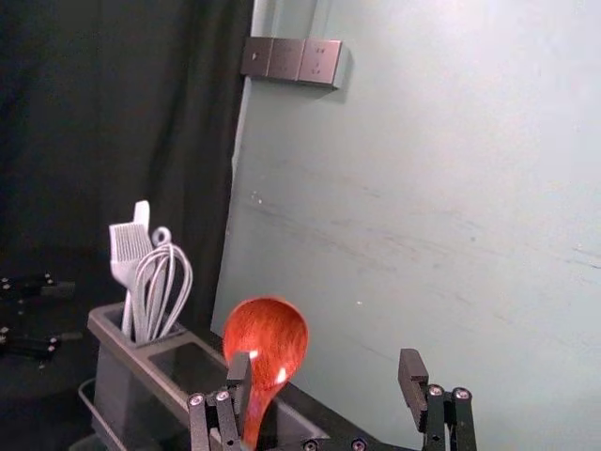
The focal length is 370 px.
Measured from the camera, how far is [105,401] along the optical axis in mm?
329

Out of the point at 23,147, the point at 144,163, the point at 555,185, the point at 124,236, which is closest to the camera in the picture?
the point at 124,236

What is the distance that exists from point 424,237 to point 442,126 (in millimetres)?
213

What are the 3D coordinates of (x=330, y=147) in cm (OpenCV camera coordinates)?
(6.7, -17.7, 82.5)

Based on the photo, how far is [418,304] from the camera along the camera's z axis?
2.441 ft

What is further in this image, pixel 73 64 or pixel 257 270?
pixel 257 270

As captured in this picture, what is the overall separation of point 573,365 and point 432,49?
605 mm

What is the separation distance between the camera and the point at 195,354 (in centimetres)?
30.5

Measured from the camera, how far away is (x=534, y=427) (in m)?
0.646

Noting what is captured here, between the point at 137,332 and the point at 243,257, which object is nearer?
the point at 137,332

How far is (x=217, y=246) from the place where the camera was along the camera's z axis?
0.981 m

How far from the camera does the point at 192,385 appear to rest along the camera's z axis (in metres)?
0.270

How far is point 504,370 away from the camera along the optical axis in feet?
2.183

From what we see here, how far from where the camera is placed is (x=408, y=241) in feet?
2.443

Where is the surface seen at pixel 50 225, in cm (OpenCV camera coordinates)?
(-53.7, -0.1, 78.8)

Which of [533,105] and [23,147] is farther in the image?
[23,147]

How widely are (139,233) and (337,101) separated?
602 mm

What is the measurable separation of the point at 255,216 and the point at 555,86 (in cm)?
67.2

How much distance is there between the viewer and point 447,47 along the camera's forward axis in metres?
0.673

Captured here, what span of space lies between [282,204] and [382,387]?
1.558ft

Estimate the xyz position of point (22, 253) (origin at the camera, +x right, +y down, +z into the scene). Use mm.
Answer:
(-582, 56, 767)

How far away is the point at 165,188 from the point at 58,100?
28.5 cm

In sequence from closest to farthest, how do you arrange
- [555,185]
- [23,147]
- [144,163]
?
[555,185] → [23,147] → [144,163]
